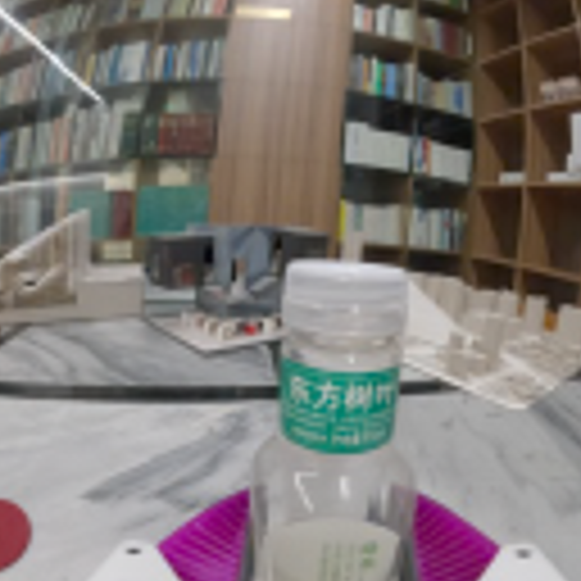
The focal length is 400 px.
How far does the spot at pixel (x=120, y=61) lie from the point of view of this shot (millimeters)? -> The camera is 2013 mm from the spot at pixel (x=120, y=61).
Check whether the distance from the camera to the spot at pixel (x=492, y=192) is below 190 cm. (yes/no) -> no
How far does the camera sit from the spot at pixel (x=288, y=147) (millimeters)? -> The camera is 2263 mm from the spot at pixel (x=288, y=147).
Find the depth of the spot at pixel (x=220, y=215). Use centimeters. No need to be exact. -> 227 cm or so.
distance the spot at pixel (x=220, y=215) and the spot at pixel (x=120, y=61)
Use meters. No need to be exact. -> ~1.27 m
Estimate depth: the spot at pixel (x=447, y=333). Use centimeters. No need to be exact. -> About 75 cm from the camera.
